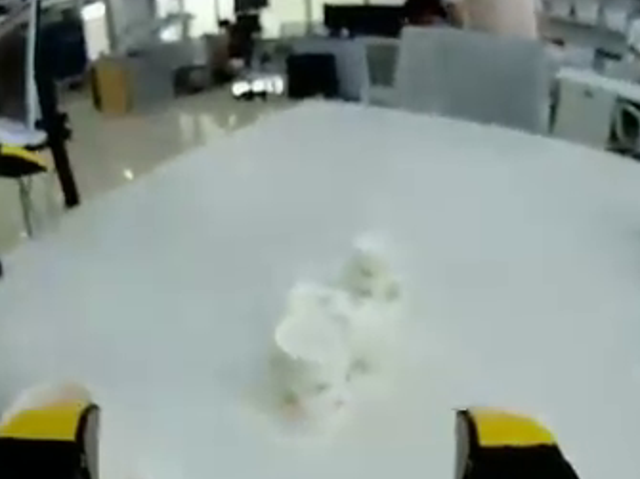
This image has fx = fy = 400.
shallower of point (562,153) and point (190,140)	point (562,153)
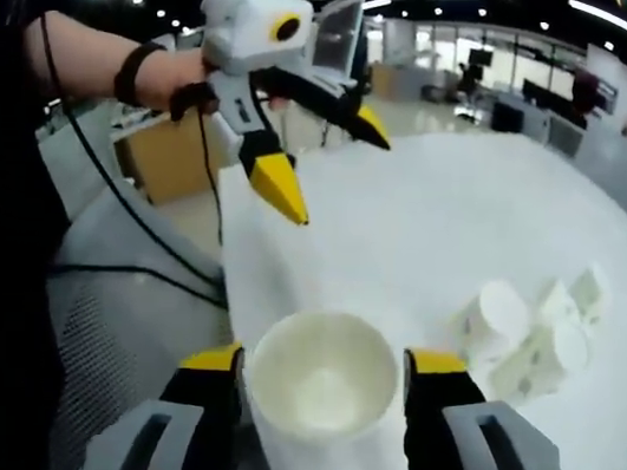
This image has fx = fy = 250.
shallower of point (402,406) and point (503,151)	point (402,406)
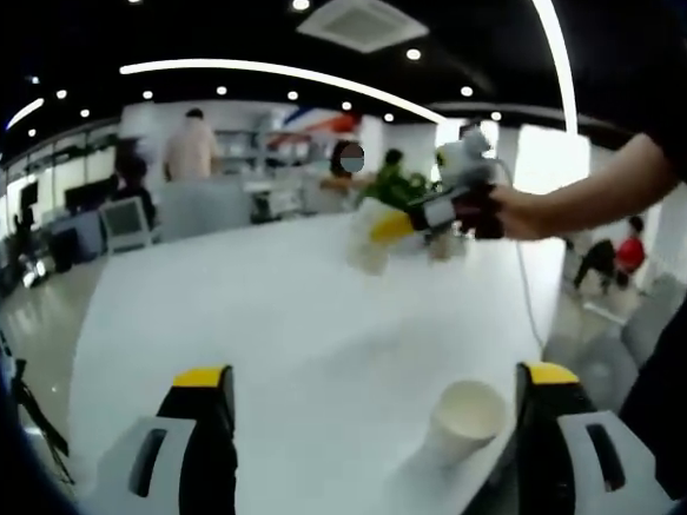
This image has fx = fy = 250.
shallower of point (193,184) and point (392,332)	point (392,332)
